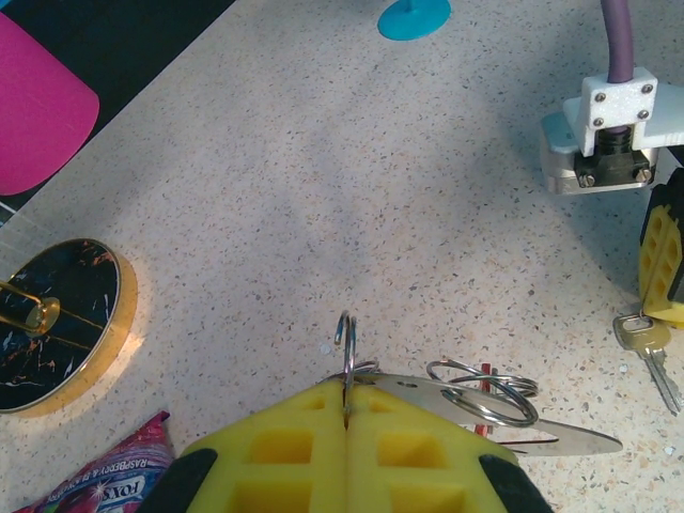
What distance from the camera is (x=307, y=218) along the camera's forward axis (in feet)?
1.124

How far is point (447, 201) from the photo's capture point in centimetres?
31.0

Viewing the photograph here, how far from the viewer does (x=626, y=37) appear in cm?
13.7

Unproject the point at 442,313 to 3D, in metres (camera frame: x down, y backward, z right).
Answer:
(0.037, -0.270, 0.066)

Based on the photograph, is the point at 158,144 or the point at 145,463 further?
the point at 158,144

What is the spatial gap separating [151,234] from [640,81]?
1.239 ft

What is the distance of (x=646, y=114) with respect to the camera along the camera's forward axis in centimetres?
14.5

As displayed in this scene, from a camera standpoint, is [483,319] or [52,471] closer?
[483,319]

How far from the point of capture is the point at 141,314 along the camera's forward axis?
13.61 inches

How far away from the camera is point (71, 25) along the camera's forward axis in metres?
0.446

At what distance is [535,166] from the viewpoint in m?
0.302

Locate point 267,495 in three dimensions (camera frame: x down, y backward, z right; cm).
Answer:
(3.5, -6.0, -1.1)

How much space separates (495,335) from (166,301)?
256mm

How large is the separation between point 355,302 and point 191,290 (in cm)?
14.2

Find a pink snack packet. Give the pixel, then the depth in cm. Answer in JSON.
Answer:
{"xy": [108, 476], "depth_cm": 25.4}

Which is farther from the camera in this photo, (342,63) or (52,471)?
(342,63)

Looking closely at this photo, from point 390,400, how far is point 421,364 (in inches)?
7.31

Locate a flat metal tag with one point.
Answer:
(556,433)

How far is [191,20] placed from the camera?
21.19 inches
